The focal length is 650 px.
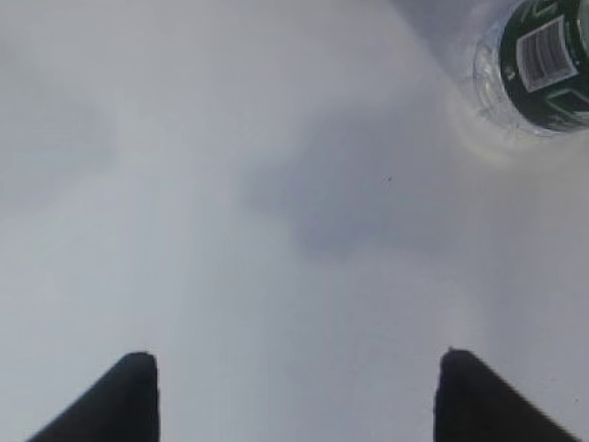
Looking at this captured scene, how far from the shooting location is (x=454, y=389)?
4.20 inches

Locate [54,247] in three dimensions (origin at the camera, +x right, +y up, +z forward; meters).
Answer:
(-0.093, -0.010, 0.251)

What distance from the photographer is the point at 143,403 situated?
0.105 meters

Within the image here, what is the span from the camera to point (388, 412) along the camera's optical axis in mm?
280

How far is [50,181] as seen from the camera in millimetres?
251

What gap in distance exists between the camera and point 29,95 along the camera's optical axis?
24.9 cm

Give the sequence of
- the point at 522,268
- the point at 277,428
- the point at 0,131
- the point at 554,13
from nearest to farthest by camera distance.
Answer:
the point at 554,13 → the point at 0,131 → the point at 277,428 → the point at 522,268

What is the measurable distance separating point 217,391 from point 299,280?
56 millimetres

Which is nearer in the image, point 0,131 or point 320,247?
point 0,131

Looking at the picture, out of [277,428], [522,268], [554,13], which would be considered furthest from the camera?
[522,268]

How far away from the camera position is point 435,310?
284 millimetres

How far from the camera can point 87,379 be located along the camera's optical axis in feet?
0.833

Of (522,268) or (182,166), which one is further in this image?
(522,268)

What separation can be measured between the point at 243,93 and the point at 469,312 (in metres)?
0.136

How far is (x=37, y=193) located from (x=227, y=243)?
7.6 centimetres

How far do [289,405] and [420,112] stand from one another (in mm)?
137

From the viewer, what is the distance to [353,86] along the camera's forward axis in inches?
10.86

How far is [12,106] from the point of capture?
0.248 metres

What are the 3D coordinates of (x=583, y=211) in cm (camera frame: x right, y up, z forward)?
(13.1, 0.4, 29.9)

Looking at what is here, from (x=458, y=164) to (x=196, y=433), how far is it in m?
0.159

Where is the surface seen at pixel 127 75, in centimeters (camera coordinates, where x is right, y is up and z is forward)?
(-6.6, 5.7, 25.7)

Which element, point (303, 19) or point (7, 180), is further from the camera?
point (303, 19)

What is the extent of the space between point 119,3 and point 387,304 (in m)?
0.164
